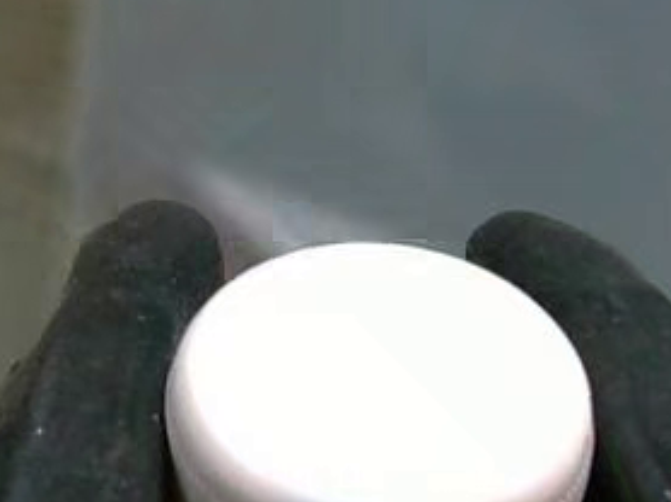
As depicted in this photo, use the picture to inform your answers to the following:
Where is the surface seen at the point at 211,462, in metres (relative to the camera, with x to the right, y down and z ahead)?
(-0.008, 0.013, 0.061)

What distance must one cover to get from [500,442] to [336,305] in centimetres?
1.6

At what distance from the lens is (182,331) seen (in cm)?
7.3

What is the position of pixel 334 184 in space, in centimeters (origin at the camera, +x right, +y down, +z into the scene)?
(0.0, -1.6, 23.9)

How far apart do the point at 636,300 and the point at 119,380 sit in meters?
0.039

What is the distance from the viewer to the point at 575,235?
0.297 ft

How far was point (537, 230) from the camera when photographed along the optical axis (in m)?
0.091

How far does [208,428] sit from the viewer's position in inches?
2.45

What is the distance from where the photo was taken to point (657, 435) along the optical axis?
65mm

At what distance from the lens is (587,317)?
2.96 inches

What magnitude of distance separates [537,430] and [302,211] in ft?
0.568

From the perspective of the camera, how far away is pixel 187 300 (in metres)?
0.076

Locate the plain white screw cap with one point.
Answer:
(375, 457)

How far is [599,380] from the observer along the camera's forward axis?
0.230 ft

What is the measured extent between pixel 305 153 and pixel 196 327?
0.172m
